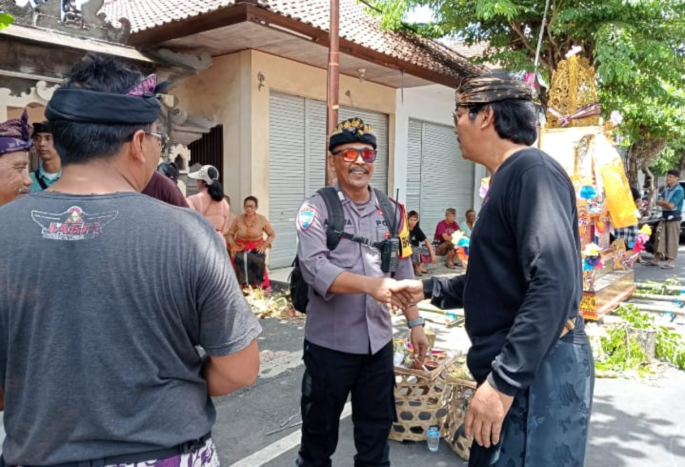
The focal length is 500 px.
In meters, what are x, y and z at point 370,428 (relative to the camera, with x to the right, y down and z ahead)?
(0.14, 0.95, 2.46)

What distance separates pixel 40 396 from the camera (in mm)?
1125

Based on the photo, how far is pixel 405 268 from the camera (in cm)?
270

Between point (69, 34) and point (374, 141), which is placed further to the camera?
point (69, 34)

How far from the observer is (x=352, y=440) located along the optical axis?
329cm

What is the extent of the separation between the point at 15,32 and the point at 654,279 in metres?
10.3

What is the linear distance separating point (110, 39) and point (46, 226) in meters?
6.52

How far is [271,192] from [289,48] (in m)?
2.42

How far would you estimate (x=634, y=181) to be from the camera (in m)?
17.0

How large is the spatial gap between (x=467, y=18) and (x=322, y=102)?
3.04 m

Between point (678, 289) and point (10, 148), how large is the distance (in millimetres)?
8299

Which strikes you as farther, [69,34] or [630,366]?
[69,34]

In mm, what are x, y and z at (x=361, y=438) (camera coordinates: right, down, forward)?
(93, 1007, 2473)

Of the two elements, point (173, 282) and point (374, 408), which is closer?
point (173, 282)

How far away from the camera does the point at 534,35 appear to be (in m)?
9.29

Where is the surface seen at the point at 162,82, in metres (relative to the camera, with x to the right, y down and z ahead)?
(-0.50, -0.42, 1.40)

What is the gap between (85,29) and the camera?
246 inches

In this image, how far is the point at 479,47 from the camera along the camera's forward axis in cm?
1603

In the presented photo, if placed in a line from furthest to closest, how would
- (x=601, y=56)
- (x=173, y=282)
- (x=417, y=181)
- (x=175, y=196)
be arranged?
(x=417, y=181)
(x=601, y=56)
(x=175, y=196)
(x=173, y=282)

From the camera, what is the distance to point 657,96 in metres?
9.28

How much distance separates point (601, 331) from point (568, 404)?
4.33 m

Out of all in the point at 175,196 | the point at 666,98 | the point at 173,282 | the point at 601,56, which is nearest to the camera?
the point at 173,282

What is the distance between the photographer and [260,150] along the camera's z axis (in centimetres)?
839
